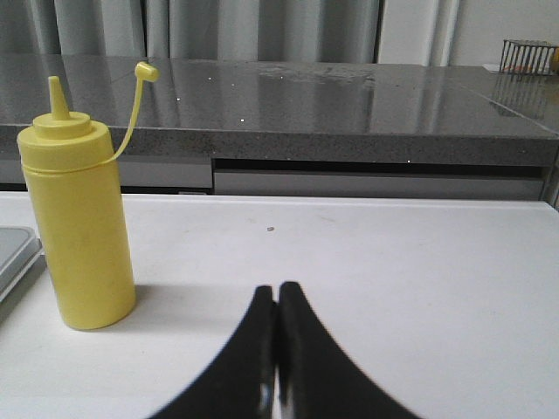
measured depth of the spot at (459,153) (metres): 0.56
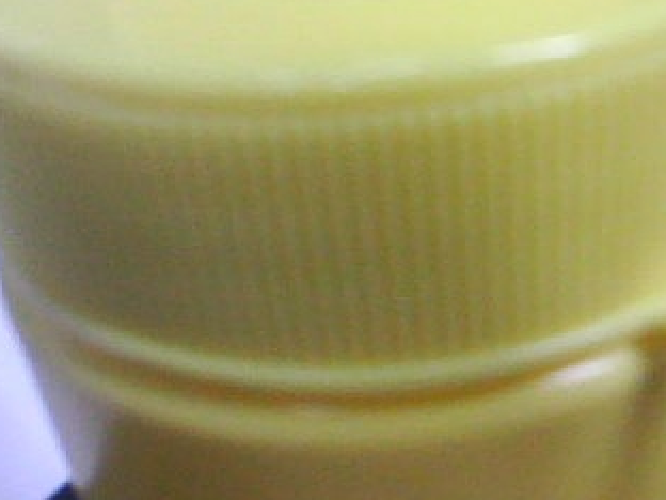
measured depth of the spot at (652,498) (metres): 0.07
